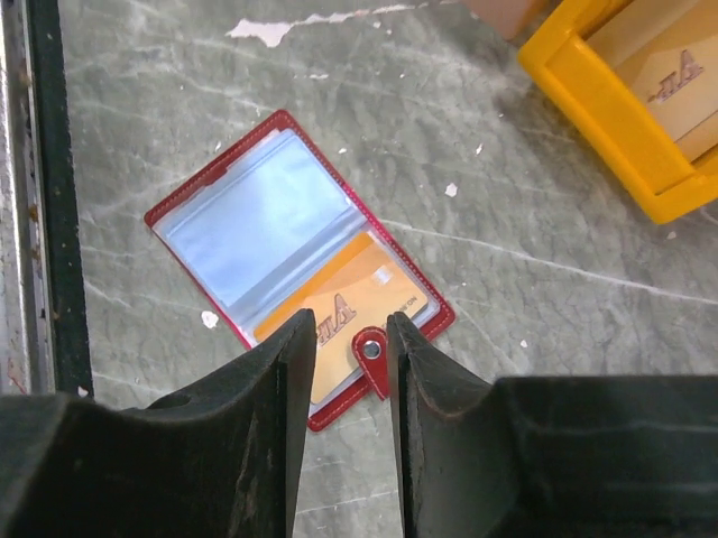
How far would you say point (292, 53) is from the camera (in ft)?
0.876

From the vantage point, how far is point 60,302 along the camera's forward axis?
0.270 metres

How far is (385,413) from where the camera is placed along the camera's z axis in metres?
0.250

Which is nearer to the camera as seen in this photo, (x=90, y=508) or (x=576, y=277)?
(x=90, y=508)

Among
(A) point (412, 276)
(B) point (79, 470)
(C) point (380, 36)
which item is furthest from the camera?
(C) point (380, 36)

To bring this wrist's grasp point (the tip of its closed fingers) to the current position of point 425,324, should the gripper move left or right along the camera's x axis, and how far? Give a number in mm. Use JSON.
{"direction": "right", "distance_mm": 35}

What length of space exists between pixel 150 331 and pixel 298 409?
181mm

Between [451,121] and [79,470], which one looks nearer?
[79,470]

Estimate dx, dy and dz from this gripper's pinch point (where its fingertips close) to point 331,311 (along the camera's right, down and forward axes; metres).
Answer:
(-0.017, 0.008, 0.095)

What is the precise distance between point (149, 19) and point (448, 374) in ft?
0.963

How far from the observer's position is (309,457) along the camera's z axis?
0.249m

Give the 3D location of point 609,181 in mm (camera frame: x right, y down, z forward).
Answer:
(143, -50, 259)

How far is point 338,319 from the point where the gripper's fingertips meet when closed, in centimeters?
9.6

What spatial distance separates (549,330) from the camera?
25.3cm

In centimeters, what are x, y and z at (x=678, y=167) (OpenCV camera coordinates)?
(15.2, -4.8, 21.4)

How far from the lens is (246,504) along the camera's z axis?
0.066m

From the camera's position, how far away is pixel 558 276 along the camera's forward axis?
255 millimetres

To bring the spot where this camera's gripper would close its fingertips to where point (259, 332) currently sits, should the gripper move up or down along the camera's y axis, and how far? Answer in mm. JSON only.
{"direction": "down", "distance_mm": 20}

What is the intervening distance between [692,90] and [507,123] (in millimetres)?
102

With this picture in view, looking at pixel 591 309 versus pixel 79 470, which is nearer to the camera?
pixel 79 470

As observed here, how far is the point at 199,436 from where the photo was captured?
0.046 metres

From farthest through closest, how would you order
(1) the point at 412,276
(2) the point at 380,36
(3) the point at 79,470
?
(2) the point at 380,36 → (1) the point at 412,276 → (3) the point at 79,470

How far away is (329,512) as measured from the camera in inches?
9.71

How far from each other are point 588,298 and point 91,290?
11.43 inches

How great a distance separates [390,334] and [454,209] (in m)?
0.150

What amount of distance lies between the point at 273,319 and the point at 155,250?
8.4cm

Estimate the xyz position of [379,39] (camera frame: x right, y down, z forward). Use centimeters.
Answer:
(0.7, -13.8, 26.7)
